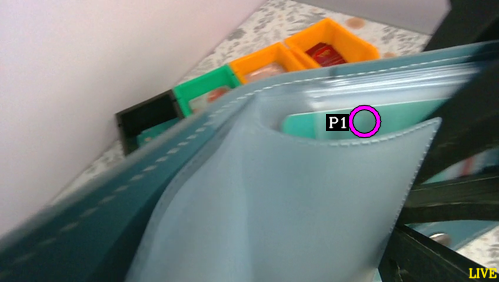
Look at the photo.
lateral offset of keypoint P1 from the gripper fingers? Right 0.031 meters.
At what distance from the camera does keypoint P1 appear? 0.072 meters.
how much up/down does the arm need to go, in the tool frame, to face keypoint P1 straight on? Up 0.046 meters.
